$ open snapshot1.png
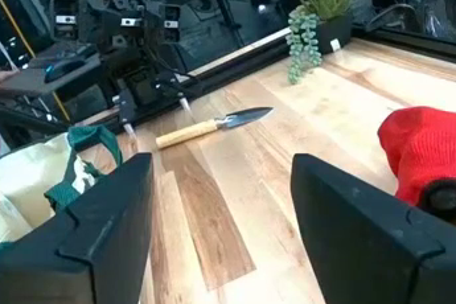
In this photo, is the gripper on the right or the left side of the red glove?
left

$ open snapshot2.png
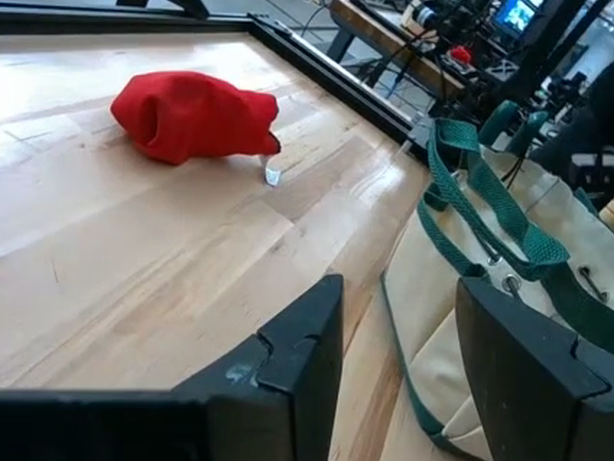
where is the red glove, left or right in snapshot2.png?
left

